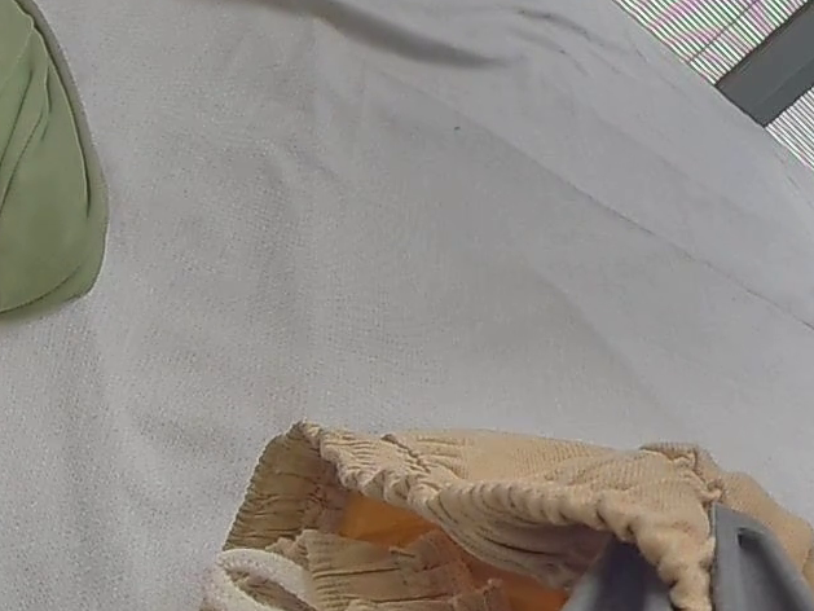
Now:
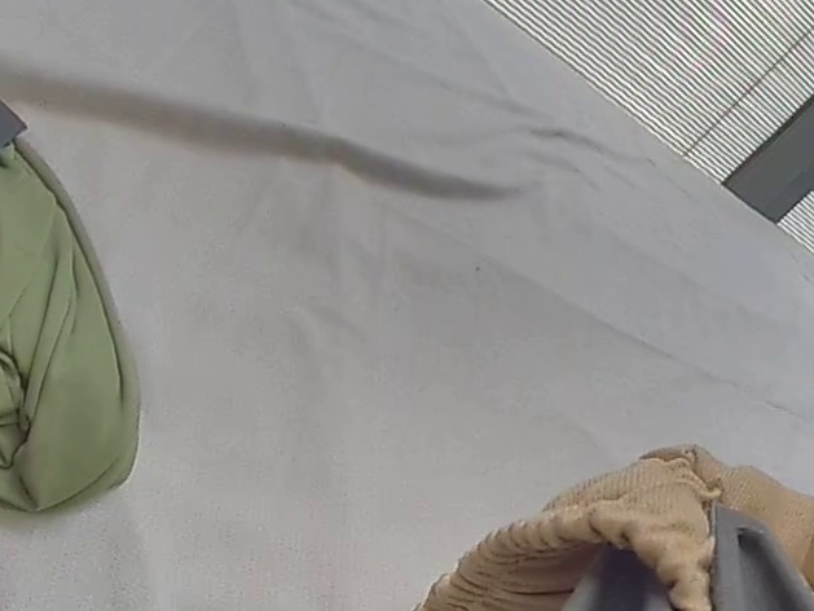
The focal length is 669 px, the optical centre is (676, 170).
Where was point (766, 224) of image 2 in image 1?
[754, 127]
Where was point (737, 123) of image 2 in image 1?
[729, 25]
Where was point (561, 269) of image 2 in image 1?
[541, 140]
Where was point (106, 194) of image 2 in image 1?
[86, 29]
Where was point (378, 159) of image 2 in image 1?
[361, 19]
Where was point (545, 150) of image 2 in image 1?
[532, 30]
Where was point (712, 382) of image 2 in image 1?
[689, 262]
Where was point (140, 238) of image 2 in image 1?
[117, 71]
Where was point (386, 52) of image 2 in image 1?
out of view
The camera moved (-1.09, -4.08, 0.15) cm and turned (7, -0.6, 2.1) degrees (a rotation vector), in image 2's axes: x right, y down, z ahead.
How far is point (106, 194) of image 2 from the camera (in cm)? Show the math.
Match in image 1: (86, 29)
Lens distortion: too large to triangulate
Estimated depth ≈ 28.4 cm
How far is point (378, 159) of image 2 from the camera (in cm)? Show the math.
Match in image 1: (361, 19)
Lens distortion: too large to triangulate
Estimated depth ≈ 50.9 cm
